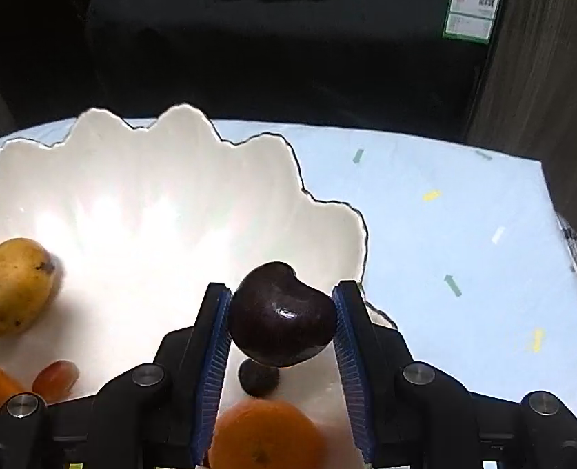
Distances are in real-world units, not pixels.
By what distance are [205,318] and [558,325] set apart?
0.219m

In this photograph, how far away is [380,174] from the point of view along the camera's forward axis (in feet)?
0.970

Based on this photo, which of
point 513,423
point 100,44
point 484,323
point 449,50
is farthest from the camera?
point 100,44

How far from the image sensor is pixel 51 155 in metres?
0.240

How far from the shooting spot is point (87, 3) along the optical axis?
1.132 ft

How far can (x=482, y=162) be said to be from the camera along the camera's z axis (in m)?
0.293

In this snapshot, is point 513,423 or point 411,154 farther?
point 411,154

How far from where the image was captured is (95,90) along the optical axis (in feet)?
1.457

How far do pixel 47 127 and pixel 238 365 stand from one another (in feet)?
0.907

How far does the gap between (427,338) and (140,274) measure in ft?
0.566

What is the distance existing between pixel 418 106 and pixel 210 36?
0.710ft

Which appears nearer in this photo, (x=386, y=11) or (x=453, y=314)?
(x=453, y=314)

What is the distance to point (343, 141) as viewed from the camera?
1.035 ft

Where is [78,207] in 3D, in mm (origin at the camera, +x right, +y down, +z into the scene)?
(-134, -14, 250)

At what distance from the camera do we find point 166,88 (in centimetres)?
43.1

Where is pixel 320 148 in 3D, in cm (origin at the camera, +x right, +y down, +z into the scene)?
(2.4, -6.3, 31.1)

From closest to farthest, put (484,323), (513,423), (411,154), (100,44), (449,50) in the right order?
(513,423) → (484,323) → (411,154) → (449,50) → (100,44)

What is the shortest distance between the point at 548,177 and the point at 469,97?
0.167 meters

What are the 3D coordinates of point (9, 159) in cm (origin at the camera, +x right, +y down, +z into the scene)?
(-17.9, -4.3, 22.9)

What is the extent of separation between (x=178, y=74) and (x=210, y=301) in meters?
0.364

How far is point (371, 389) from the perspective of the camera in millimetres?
82

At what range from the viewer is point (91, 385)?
0.693 ft

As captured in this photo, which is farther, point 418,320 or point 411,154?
point 411,154
